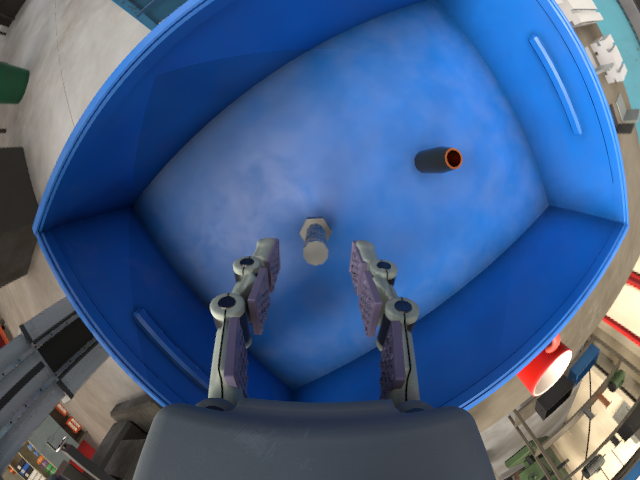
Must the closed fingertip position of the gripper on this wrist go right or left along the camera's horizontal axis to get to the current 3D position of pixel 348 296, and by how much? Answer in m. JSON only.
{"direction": "right", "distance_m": 0.031}

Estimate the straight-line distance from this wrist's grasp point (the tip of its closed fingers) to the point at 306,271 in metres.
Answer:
0.091

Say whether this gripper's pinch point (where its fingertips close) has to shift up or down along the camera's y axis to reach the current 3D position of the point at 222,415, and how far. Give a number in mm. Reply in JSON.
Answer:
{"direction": "down", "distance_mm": 21}

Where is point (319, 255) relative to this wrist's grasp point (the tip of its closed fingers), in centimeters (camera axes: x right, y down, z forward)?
(0.3, -0.8, 1.2)

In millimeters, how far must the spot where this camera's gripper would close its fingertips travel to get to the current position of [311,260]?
13

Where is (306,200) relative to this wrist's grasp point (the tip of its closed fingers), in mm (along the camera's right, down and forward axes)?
(-9, -52, 73)

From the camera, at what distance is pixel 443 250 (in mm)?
226

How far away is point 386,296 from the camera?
0.104 m

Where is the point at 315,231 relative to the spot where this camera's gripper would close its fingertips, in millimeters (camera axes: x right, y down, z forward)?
(0, -23, 37)

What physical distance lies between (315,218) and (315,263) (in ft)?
0.207

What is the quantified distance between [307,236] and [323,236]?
0.040 ft

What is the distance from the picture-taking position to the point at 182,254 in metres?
0.222

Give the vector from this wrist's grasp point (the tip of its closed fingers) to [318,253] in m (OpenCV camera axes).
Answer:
(0.002, -0.009, 0.011)

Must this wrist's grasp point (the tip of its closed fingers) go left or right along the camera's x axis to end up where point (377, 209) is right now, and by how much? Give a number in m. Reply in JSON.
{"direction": "right", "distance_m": 0.055}

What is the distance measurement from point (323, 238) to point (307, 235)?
1.9cm

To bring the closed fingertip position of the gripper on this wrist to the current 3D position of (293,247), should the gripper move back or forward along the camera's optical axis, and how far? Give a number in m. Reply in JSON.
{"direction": "forward", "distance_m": 0.083}

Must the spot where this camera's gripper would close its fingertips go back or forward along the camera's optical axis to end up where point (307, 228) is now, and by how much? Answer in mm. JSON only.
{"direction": "forward", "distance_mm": 69}

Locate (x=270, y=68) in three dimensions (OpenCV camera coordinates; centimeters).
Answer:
(-4.3, -14.8, 17.1)

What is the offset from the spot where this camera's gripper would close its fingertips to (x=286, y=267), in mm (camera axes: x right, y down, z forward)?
(-29, 9, 88)

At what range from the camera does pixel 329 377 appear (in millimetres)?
252
